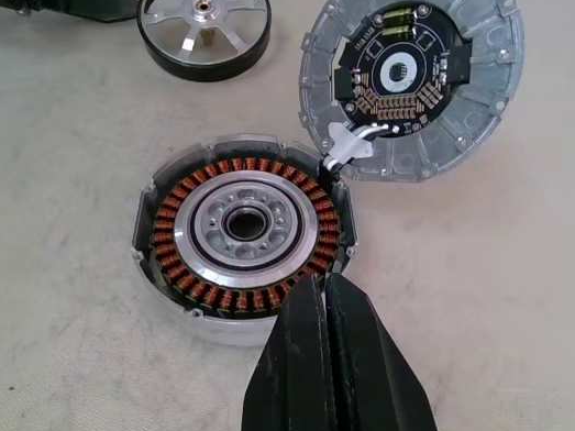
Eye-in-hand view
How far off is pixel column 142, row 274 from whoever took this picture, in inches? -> approximately 6.2 inches
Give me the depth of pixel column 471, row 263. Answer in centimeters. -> approximately 19.5 centimeters
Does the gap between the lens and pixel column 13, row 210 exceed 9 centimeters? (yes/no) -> yes
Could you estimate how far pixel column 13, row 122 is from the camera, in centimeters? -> approximately 24.0 centimeters
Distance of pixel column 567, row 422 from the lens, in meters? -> approximately 0.156 meters
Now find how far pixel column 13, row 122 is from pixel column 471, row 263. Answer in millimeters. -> approximately 252 millimeters
